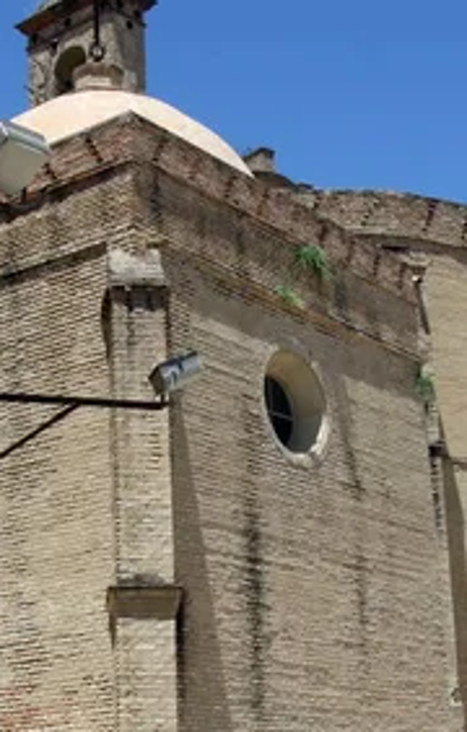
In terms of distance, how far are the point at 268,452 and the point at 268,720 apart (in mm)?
3132

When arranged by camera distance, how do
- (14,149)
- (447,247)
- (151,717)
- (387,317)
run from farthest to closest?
(447,247)
(387,317)
(151,717)
(14,149)

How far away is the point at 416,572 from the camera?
20726 mm

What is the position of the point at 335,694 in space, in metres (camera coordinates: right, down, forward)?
(1.22, 3.90, 18.46)

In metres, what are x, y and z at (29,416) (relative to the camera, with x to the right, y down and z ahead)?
(-2.27, 0.56, 17.32)

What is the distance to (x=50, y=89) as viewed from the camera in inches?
1231

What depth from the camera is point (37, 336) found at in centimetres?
1754

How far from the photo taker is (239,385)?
18219 mm

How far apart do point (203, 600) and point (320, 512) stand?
2.87 metres

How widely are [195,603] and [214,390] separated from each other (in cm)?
256

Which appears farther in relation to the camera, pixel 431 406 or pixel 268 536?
pixel 431 406

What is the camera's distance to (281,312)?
19.4 m

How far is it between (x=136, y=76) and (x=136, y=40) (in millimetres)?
804

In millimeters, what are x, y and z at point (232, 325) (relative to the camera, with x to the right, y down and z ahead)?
(-16, -474, 18419)

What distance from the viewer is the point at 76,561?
1637 centimetres

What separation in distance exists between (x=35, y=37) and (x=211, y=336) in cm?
1591

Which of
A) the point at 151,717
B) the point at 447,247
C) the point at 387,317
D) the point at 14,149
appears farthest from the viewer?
the point at 447,247

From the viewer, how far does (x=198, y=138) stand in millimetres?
24237

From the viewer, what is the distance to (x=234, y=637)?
1700cm

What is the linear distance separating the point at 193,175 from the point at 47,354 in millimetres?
2792

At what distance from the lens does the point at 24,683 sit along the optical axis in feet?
53.8

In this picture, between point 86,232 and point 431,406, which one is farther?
point 431,406

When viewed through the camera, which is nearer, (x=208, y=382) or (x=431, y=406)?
(x=208, y=382)
